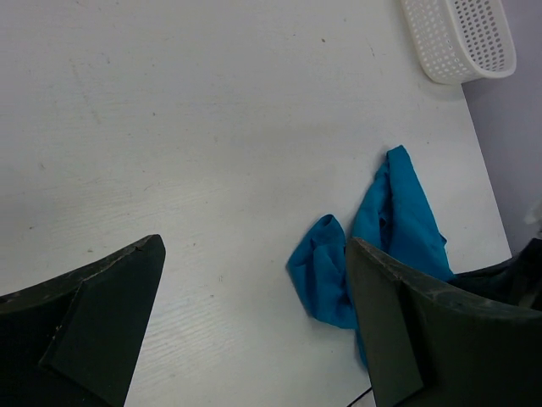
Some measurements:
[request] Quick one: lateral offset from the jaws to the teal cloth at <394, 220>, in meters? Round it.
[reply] right 0.19 m
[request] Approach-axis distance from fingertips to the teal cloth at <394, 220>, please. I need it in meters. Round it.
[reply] 0.20 m
